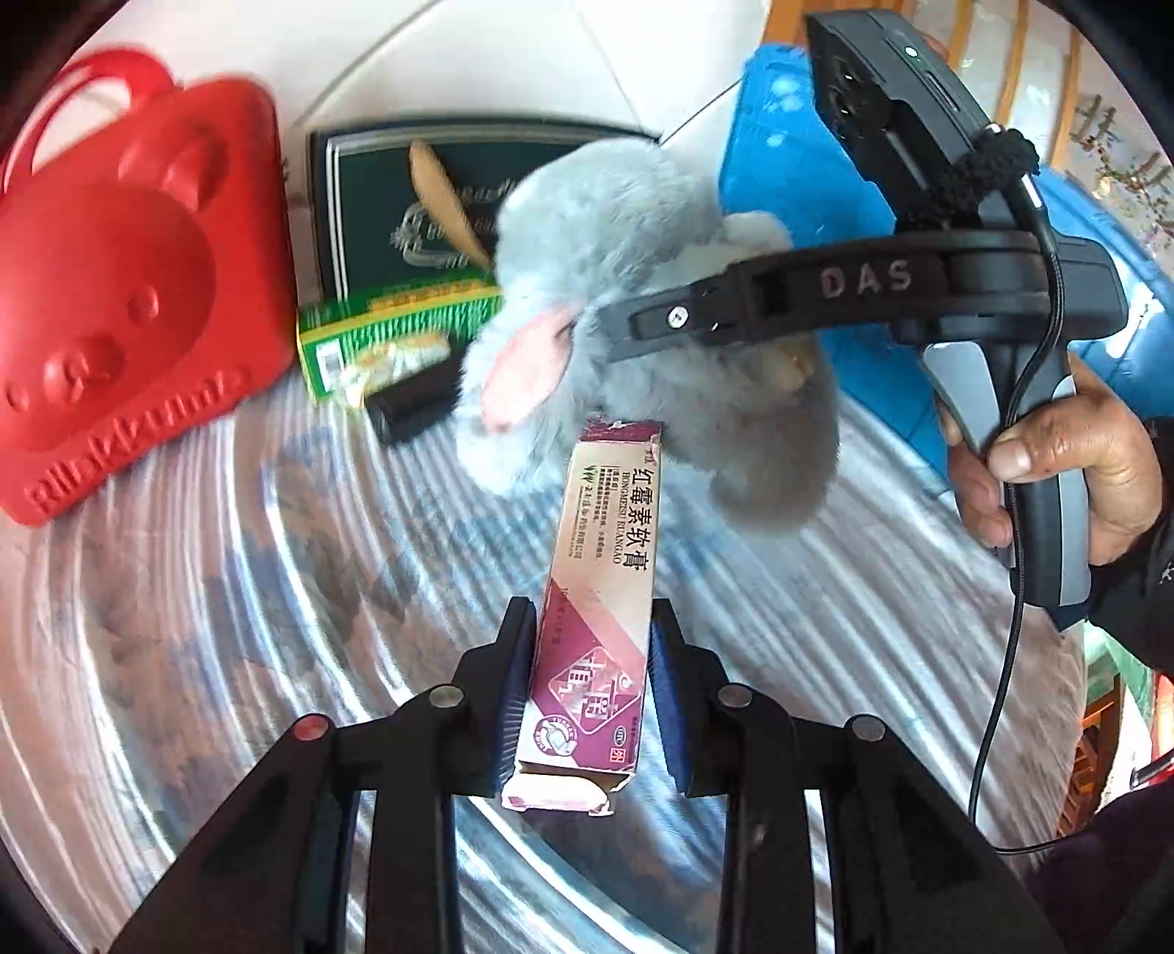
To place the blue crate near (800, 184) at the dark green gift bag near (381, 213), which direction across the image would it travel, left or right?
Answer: left
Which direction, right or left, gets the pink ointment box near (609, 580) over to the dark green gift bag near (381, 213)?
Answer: left
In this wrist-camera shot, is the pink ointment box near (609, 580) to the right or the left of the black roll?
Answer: right
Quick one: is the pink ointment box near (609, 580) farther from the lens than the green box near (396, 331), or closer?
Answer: closer
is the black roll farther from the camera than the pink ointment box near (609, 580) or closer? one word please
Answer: farther
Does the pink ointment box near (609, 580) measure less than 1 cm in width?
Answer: nope
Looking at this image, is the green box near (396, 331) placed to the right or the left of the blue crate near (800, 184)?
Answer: left
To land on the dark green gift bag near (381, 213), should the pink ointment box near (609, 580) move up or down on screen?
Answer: up
